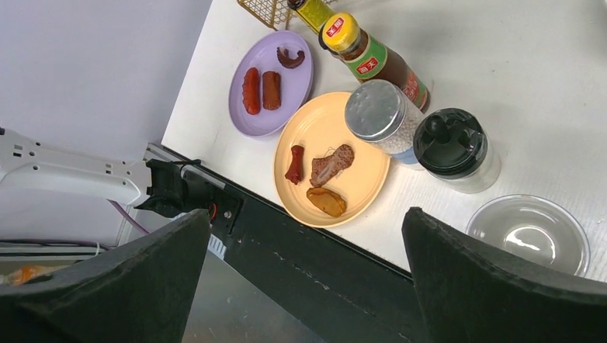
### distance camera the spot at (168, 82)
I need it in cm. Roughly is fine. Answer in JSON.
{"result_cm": 83}

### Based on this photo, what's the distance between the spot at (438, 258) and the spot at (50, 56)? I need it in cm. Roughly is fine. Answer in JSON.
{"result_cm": 82}

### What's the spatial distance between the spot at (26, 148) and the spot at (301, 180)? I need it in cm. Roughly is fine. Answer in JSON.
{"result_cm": 37}

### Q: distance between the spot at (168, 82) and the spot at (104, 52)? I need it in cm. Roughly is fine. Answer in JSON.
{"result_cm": 15}

